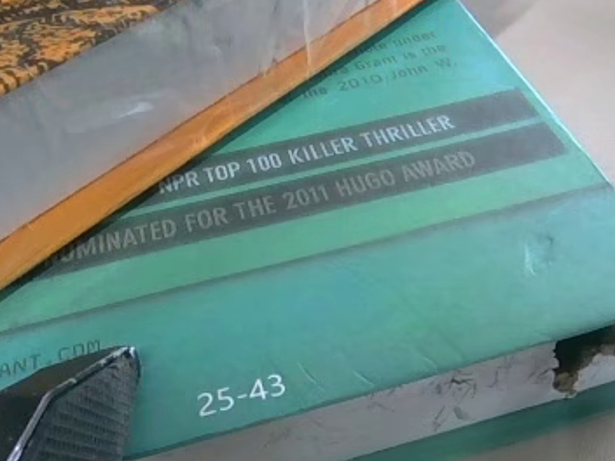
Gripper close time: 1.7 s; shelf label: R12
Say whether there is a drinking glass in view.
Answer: No, there isn't.
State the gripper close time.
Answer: The gripper close time is 1.7 s.
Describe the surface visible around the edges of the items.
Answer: The items are on a plain, pale surface.
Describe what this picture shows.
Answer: A close-up of a teal book with printed text and worn page edges, partly covered by an orange-edged item with a patterned top, with a dark gripper finger at the lower left.
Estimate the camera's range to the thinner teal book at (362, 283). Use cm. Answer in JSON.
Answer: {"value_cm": 11.1}
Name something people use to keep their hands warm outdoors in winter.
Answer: People often wear mittens to keep their hands warm.
